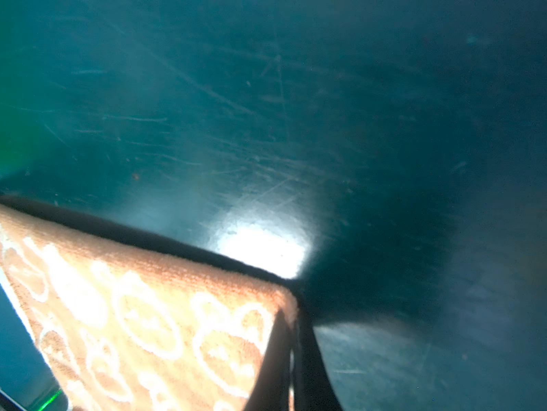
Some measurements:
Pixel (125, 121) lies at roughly 9.4 cm from the camera.
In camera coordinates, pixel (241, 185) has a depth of 8.3 cm.
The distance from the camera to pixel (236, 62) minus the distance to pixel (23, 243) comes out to -7.7 cm.
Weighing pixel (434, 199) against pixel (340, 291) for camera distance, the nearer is pixel (434, 199).
